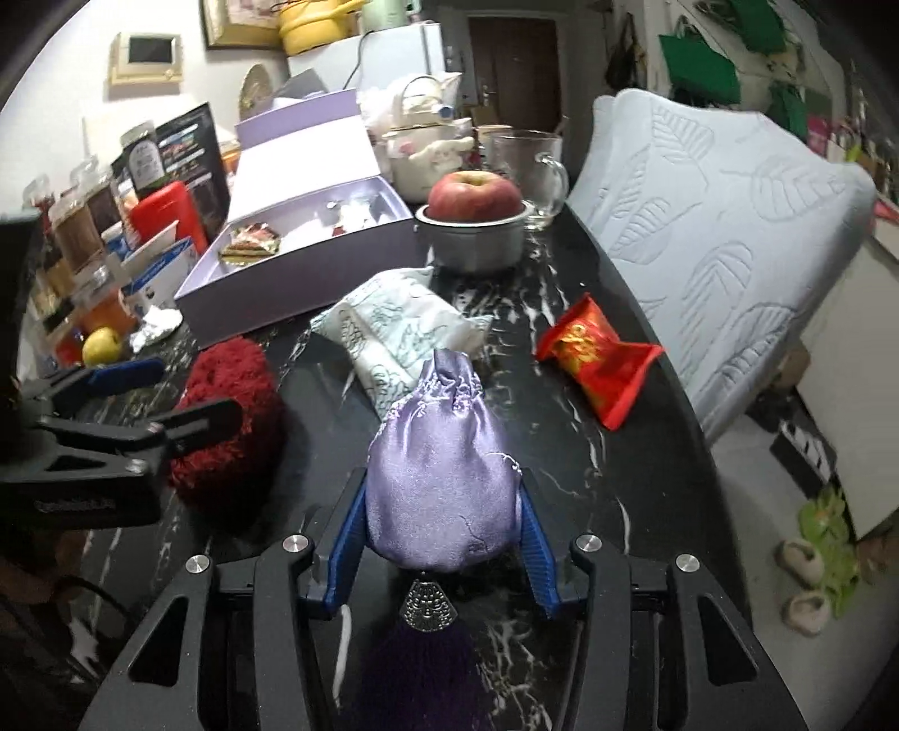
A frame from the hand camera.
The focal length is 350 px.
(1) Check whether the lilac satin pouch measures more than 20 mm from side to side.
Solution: yep
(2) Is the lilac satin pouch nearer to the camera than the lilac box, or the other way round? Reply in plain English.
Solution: The lilac satin pouch is the nearer one.
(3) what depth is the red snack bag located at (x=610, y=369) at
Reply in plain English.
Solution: It's roughly 168 mm from the lens.
